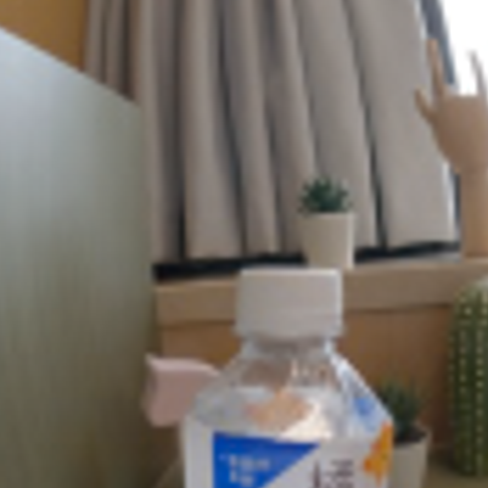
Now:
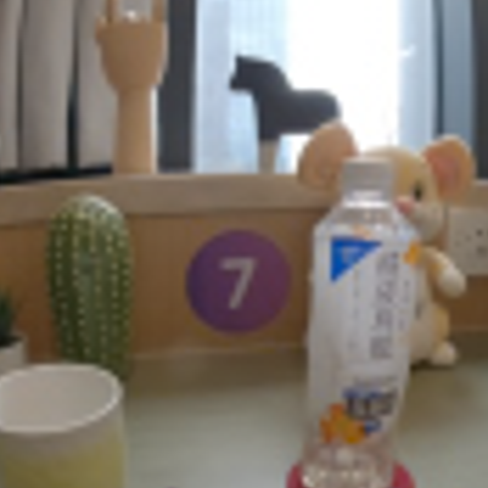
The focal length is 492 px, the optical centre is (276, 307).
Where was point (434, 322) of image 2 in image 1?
out of view
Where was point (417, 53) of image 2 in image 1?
out of view
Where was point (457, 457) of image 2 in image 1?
out of view
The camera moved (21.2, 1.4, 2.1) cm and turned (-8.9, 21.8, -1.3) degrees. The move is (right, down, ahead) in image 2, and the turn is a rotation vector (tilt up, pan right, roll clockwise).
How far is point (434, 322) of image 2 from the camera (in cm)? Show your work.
In image 1: out of view, so can't triangulate
Estimated depth ≈ 50.3 cm
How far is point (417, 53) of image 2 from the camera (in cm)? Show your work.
In image 1: out of view, so can't triangulate
Estimated depth ≈ 117.3 cm
